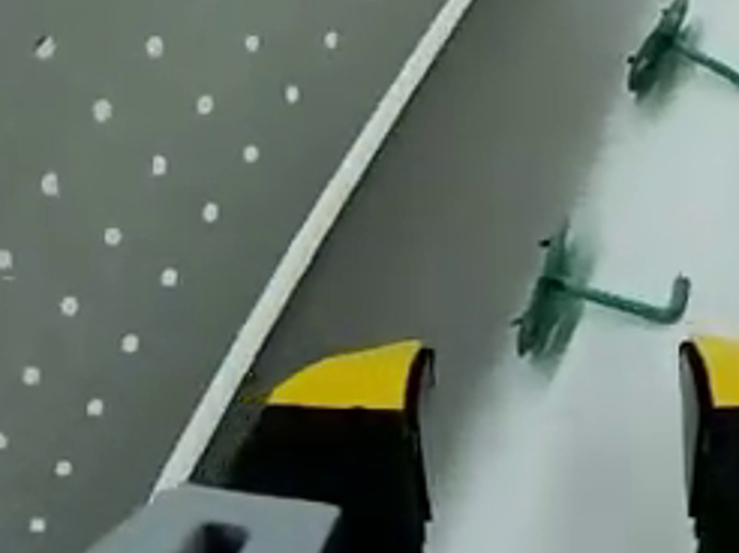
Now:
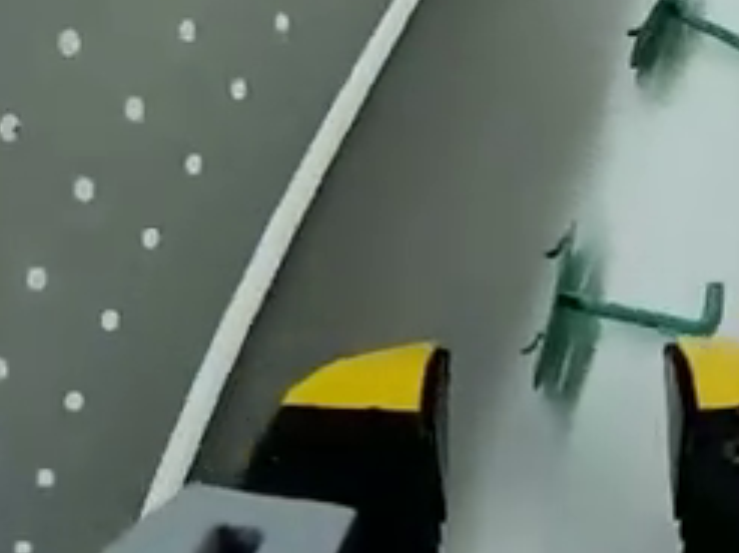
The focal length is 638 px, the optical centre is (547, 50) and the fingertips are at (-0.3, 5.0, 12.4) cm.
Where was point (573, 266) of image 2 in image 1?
[565, 257]
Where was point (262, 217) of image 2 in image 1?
[277, 254]
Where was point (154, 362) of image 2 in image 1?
[171, 375]
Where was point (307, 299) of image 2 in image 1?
[315, 317]
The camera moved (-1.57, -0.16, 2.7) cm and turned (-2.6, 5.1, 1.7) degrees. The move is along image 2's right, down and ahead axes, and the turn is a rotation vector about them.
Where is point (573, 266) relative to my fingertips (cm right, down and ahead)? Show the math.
Same point in image 1: (565, 257)
Lens distortion: small
With the camera's turn undone = (565, 257) rotated by (2.6, -5.1, -1.7) degrees = (514, 226)
Shift in x = 514 - 573 = -59 px
Pixels from centre = 514 - 547 = -33 px
Depth = (focal length * move right - pixels from centre * move ahead) / shift = (638 * (-1.57) - (-33) * 2.7) / (-59) = (-1001.66 - (-89.1)) / (-59) = -912.56 / (-59) = 15.5 cm
Right of the camera ≈ 0.6 cm
Down from the camera ≈ 5.4 cm
From the fingertips = (right, down, depth) - fingertips = (0.6, 5.4, 15.5) - (-0.3, 5.0, 12.4) = (0.9, 0.4, 3.1) cm
Is that point where the fingertips would close? no
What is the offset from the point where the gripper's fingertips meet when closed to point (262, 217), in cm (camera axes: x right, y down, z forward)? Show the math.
Same point in image 1: (277, 254)
Lens distortion: too large to triangulate
Depth ≈ 17.9 cm
Right of the camera ≈ -8.8 cm
Down from the camera ≈ 5.2 cm
From the fingertips = (right, down, depth) - fingertips = (-8.8, 5.2, 17.9) - (-0.3, 5.0, 12.4) = (-8.5, 0.2, 5.5) cm
Is that point where the fingertips would close? no
